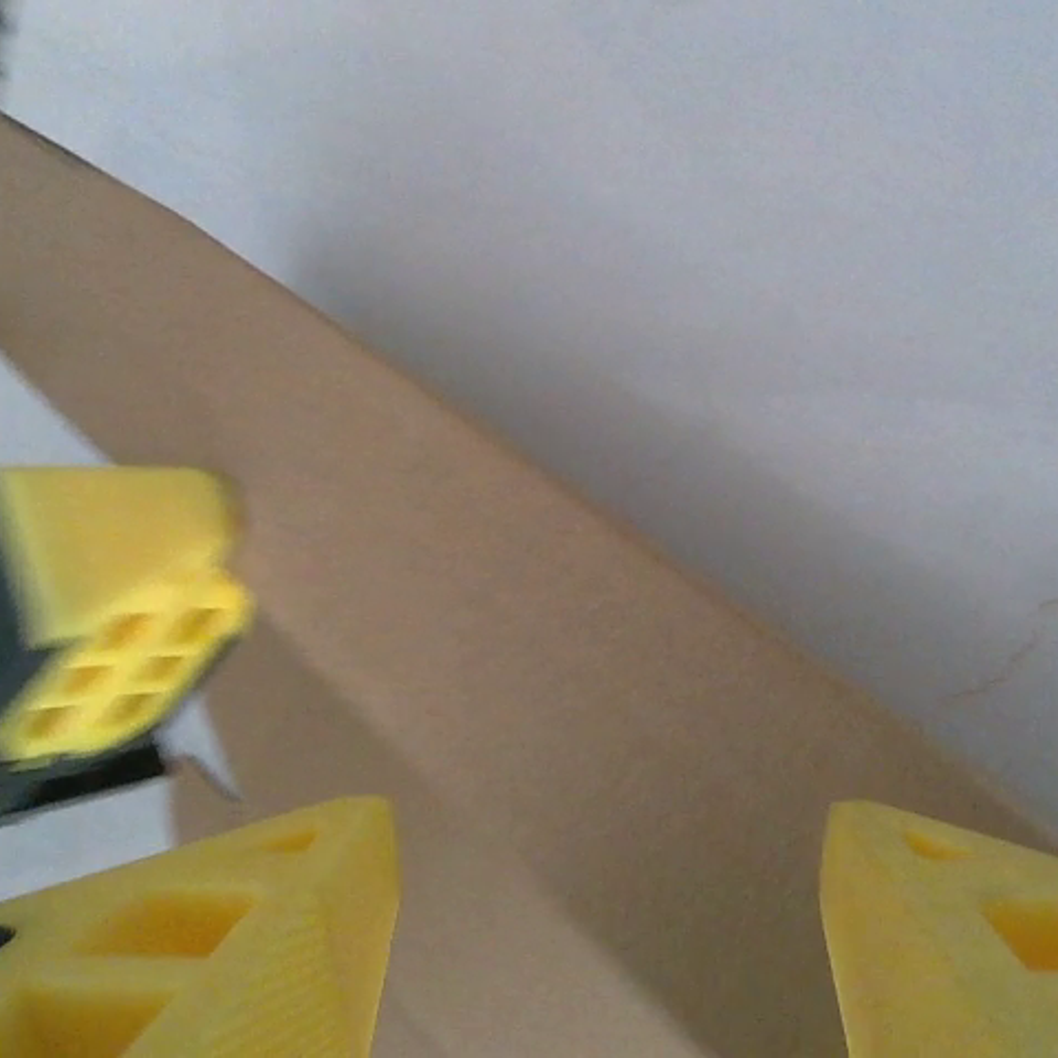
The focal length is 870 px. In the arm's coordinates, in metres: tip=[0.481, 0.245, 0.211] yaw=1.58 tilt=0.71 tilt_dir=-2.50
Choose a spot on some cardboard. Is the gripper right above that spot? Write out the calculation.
Cardboard: at (613, 765)
Going straight down, the gripper lands at: (744, 766)
Offset right in the picture ~ -0.021 m
Offset up in the picture ~ -0.001 m
Picture right, in the arm's axes = (cos(yaw), sin(yaw)) = (cos(1.58), sin(1.58)) = (-0.009, 1.000)
Picture up, in the arm's axes = (-sin(yaw), cos(yaw)) = (-1.000, -0.009)
Move = offset right * picture right + offset up * picture up = -0.021 * (-0.009, 1.000) + (-0.001) * (-1.000, -0.009) = (0.001, -0.021) m
Goal = tip + move = (0.481, 0.245) + (0.001, -0.021) = (0.482, 0.224) m
Length of the move = sqrt(0.001**2 + (-0.021)**2) = 0.021 m
Lined up (within 0.02 m)? 0.021 >= 0.02, so no
